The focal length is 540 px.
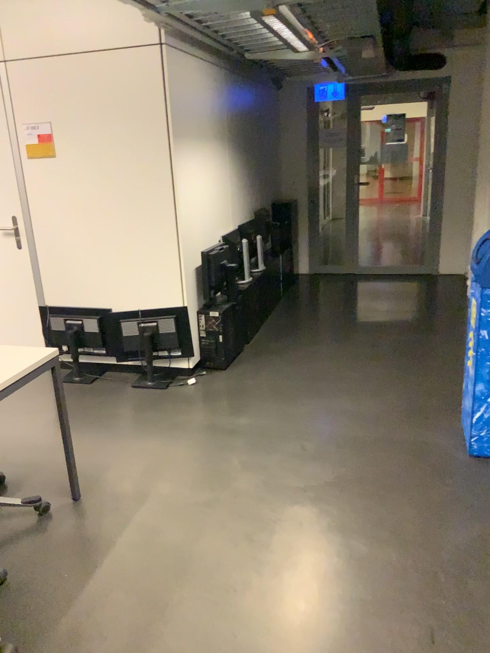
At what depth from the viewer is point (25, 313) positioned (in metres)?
3.98

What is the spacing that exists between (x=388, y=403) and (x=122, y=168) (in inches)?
86.1

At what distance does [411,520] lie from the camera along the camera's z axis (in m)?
2.22

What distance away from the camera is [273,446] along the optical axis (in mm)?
2838

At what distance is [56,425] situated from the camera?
10.3 ft

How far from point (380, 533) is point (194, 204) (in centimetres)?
238

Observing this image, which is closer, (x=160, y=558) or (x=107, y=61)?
(x=160, y=558)

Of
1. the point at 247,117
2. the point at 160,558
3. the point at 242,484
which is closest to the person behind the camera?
the point at 160,558

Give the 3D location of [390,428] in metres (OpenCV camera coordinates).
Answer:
(0.79, 0.59, 2.94)

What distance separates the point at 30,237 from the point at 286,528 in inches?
106

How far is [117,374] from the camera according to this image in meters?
3.86

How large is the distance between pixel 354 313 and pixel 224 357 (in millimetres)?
1566

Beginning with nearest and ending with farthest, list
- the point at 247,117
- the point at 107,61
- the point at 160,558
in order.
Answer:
the point at 160,558 < the point at 107,61 < the point at 247,117

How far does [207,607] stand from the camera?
1.85m

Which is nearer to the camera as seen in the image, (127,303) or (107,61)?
(107,61)

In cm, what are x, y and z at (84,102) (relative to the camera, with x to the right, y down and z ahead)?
(-99, -135, 337)

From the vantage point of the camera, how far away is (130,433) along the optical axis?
3027 millimetres

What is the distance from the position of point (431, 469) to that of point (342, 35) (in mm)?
2682

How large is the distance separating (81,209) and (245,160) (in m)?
1.74

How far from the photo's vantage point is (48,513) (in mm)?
2385

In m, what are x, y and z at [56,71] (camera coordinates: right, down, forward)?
(-1.16, -1.53, 3.36)

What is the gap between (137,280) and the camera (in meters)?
3.65

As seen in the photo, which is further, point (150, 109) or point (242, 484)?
point (150, 109)
